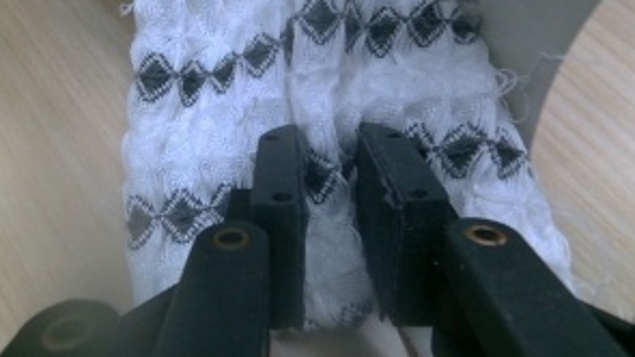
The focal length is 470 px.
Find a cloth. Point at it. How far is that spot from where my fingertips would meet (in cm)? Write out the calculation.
Where the fingertips would meet: pixel (324, 164), depth: about 11.2 cm
Cloth: pixel (306, 29), depth: about 10.8 cm
Ahead = object depth - fingertip depth = 10.8 - 11.2 = -0.4 cm
Right of the fingertips: about -0.4 cm
Down from the fingertips: about -3.1 cm
Total distance = sqrt(ahead^2 + right^2 + down^2) = sqrt((-0.4)^2 + (-0.4)^2 + (-3.1)^2) = 3.2 cm
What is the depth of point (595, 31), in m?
0.148
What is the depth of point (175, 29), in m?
0.118
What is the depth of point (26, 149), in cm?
12.1
